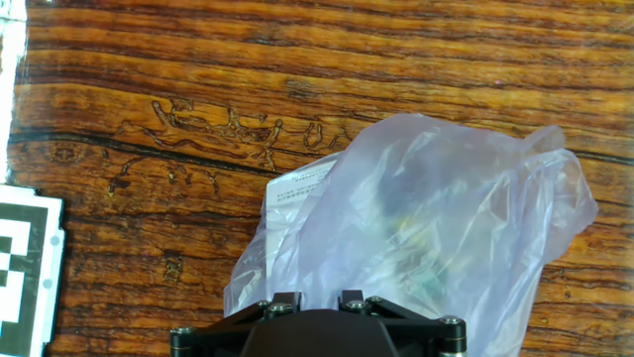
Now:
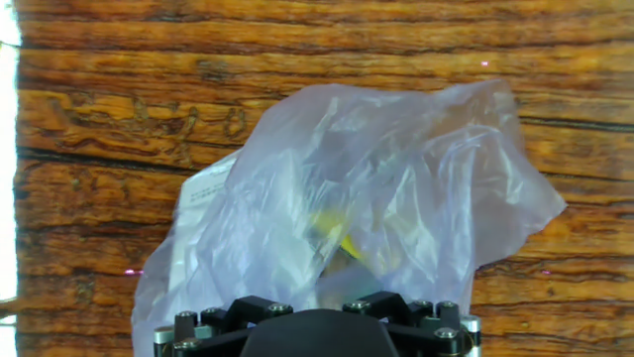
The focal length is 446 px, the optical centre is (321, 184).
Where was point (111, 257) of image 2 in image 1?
[199, 242]
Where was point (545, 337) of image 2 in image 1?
[559, 332]
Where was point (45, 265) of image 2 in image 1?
[139, 246]
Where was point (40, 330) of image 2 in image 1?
[130, 303]
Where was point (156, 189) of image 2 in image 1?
[242, 187]
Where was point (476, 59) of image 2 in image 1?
[523, 96]
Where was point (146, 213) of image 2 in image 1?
[232, 207]
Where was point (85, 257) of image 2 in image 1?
[176, 241]
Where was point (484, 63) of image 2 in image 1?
[530, 100]
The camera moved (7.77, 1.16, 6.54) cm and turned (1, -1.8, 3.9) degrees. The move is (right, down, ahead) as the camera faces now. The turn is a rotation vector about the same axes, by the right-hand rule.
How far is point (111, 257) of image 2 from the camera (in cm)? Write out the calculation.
Match in image 1: (199, 242)
Lens distortion: small
Without the rotation = (199, 242) rotated by (-1, 1.8, -3.9) degrees = (218, 257)
Disparity in x = 218 − 111 = 107 px
Pixels from centre = 218 − 321 = -103 px
Depth = (focal length × move right − pixels from centre × move ahead) / disparity = (446 × 7.77 − (-103) × 6.54) / 107 = (3465.42 − (-673.62)) / 107 = 4139.04 / 107 = 38.7 cm
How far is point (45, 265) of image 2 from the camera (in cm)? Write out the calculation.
Match in image 1: (139, 246)
Lens distortion: small
Without the rotation = (139, 246) rotated by (-1, 1.8, -3.9) degrees = (159, 265)
Disparity in x = 159 − 45 = 114 px
Pixels from centre = 159 − 321 = -162 px
Depth = (focal length × move right − pixels from centre × move ahead) / disparity = (446 × 7.77 − (-162) × 6.54) / 114 = (3465.42 − (-1059.48)) / 114 = 4524.9 / 114 = 39.7 cm
